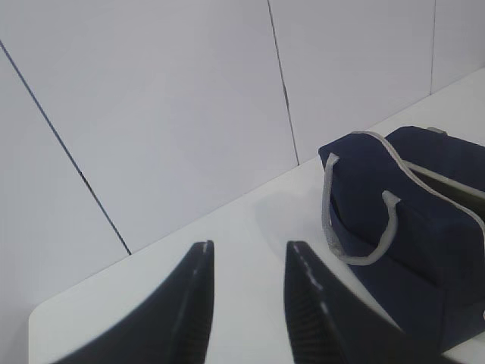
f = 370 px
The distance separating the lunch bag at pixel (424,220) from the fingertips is 29.2 centimetres.
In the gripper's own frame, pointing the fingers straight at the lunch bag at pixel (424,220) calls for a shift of 16.9 centimetres right and 10.0 centimetres down.
